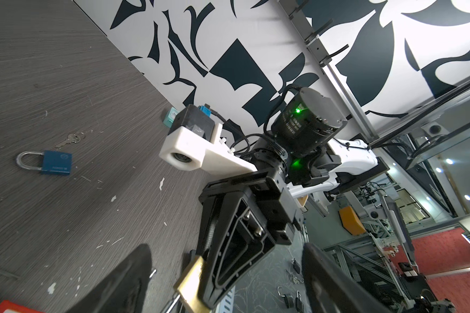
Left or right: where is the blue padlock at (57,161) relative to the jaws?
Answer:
I'd say left.
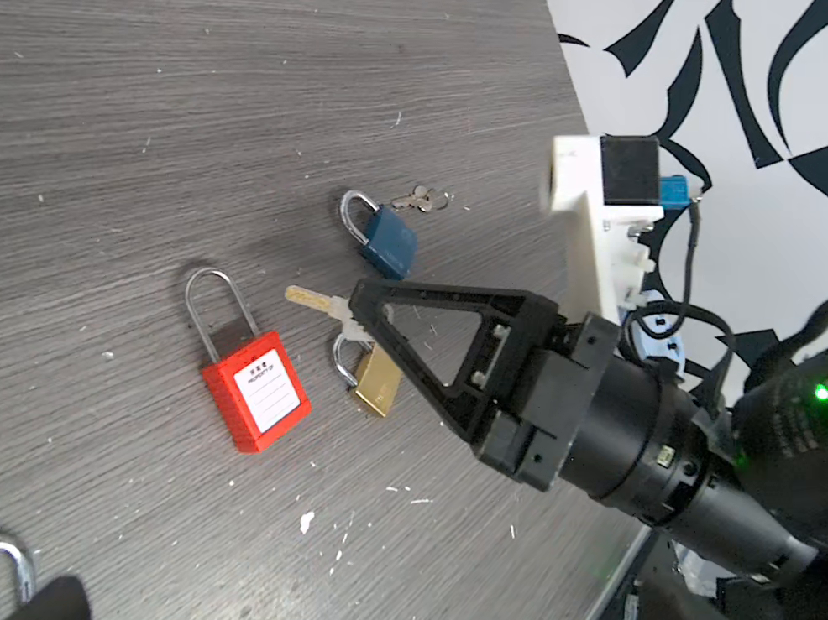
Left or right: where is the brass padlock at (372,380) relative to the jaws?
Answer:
I'd say right.
